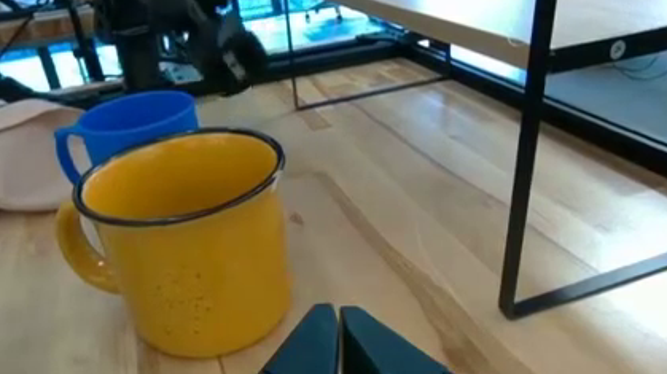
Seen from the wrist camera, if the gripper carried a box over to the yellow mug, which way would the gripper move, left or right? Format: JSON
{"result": "left"}
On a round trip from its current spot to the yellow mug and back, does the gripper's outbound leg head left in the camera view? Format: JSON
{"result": "yes"}
